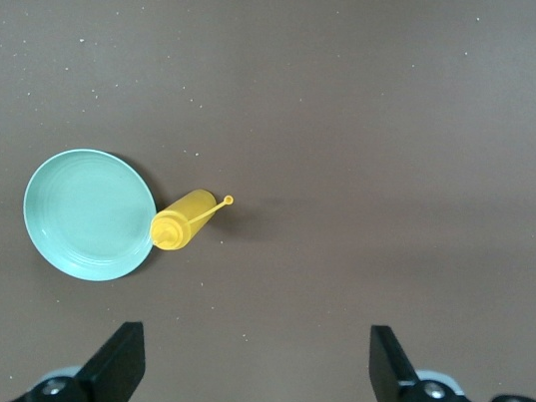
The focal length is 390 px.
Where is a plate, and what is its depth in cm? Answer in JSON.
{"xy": [89, 205], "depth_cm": 57.7}
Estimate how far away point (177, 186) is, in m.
0.571
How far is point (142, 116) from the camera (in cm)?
55.4
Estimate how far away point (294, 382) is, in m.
0.625
